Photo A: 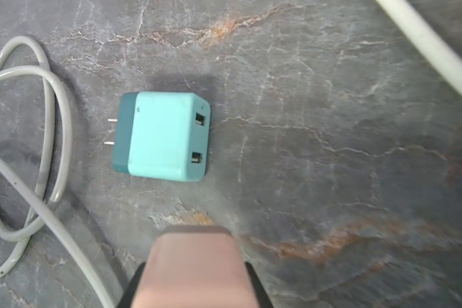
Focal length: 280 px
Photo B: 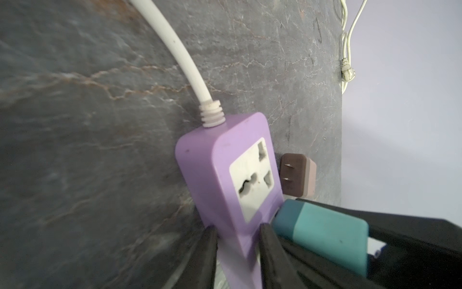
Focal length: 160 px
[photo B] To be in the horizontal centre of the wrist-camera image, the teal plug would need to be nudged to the left.
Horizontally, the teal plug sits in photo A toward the left.
